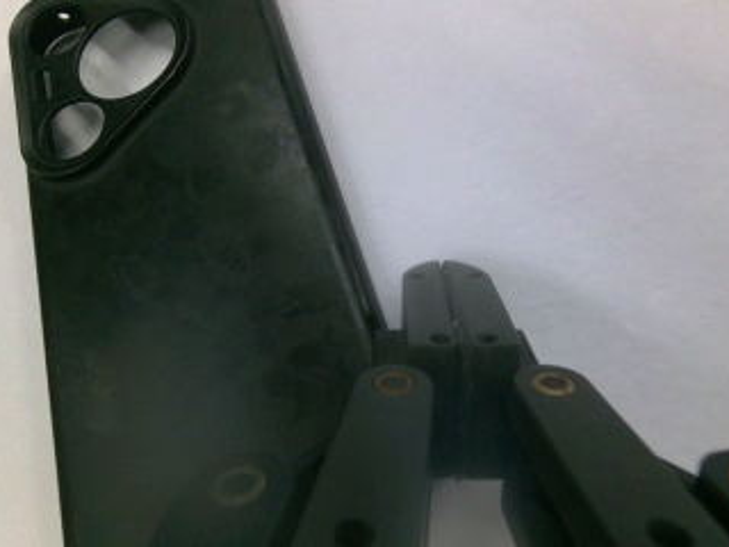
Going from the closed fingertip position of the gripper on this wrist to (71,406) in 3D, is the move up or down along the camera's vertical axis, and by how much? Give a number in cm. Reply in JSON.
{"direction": "down", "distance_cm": 2.3}

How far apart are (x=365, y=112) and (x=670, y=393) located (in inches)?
3.93

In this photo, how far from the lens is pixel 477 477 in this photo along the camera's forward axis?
0.249ft

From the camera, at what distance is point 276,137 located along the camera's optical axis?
4.87 inches

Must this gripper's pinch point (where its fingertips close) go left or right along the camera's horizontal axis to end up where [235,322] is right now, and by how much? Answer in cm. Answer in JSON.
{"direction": "left", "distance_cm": 4.5}

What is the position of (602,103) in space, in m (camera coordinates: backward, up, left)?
(-0.120, 0.043, -0.060)

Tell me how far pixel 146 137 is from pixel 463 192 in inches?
3.27

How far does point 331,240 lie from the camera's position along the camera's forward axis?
11.4cm

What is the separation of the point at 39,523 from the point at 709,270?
6.66 inches

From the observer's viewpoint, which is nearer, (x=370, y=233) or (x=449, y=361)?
(x=449, y=361)

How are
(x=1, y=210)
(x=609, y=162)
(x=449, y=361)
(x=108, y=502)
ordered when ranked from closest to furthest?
(x=449, y=361) < (x=108, y=502) < (x=609, y=162) < (x=1, y=210)

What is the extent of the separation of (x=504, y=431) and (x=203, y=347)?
0.071 m

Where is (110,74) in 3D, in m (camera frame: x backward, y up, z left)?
(-0.152, 0.060, 0.076)

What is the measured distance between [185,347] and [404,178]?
0.216ft

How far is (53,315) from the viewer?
12.6 cm

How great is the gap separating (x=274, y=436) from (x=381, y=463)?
1.57 inches

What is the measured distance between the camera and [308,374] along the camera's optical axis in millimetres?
96

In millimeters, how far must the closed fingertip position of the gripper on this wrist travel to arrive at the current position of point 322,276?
26

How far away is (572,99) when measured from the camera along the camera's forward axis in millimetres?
122

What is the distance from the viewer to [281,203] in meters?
0.119

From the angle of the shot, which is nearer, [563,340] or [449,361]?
[449,361]

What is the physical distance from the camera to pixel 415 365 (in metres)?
0.075

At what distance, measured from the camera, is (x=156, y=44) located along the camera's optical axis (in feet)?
0.499

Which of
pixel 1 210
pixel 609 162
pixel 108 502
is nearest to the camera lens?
pixel 108 502

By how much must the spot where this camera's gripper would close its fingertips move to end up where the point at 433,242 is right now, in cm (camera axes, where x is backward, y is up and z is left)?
(-0.8, 1.4, -0.1)

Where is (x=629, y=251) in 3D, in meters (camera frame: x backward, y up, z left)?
(-0.109, 0.005, -0.061)
